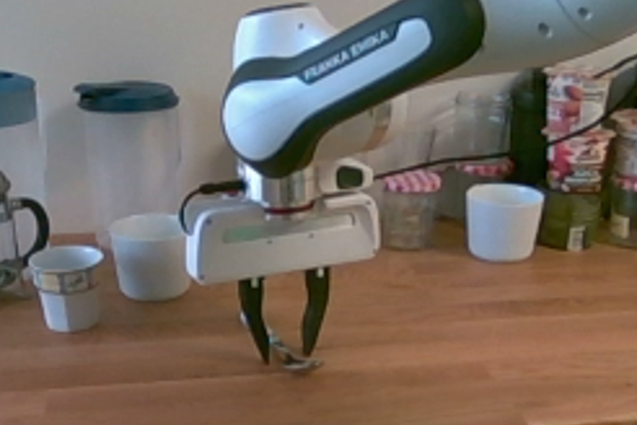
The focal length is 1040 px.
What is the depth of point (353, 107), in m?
0.791
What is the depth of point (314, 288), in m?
1.067
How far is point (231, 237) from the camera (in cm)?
100.9
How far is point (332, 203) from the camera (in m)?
1.020
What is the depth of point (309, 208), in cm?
101.9
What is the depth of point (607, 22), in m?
0.698
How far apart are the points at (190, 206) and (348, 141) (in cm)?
18.7
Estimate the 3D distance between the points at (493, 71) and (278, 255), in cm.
33.2
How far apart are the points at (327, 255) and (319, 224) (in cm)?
3.3
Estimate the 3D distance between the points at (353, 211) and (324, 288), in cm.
8.6
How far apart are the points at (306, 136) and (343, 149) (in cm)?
7.0
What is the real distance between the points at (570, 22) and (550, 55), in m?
0.036
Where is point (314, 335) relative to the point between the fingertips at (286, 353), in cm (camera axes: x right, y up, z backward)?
3.0, 1.9, 0.9
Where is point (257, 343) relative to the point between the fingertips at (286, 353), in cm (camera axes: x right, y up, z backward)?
-2.9, 1.1, 3.0
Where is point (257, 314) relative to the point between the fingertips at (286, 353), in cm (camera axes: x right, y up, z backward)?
-2.9, 4.0, 4.1
